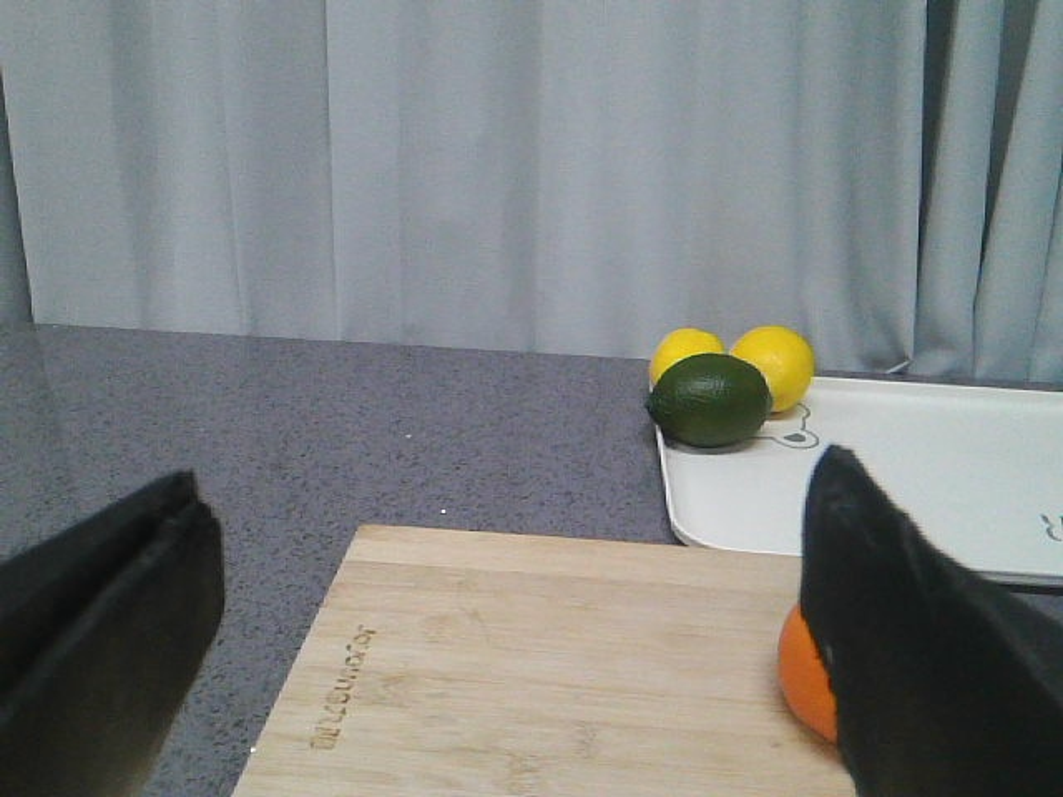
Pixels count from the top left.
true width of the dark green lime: 7.6 centimeters
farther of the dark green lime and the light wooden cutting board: The dark green lime
